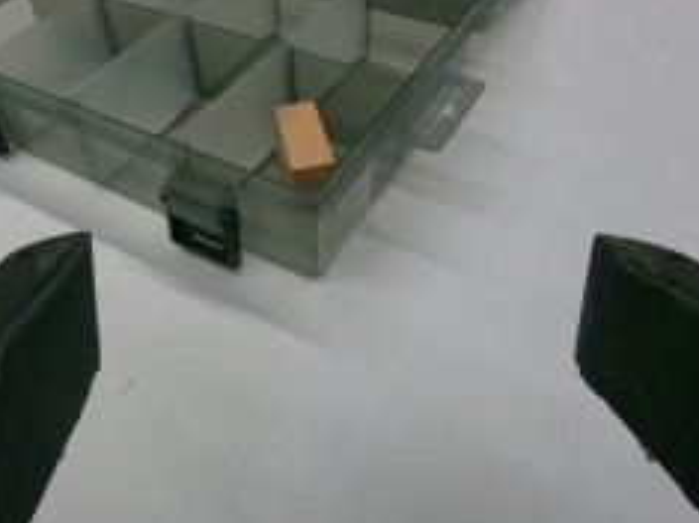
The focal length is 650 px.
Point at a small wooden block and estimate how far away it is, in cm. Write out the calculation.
Location: (307, 158)
Edge pixels: (277, 151), (329, 141)
Span in pixels = sqrt((329 - 277)**2 + (151 - 141)**2) = 53 px
Real span ~ 1.8 cm
Depth = focal length * real span / span in pixels = 650 * 1.8 / 53 = 22.1 cm
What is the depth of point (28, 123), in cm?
24.7
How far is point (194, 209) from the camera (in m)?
0.202
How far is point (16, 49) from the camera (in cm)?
25.1
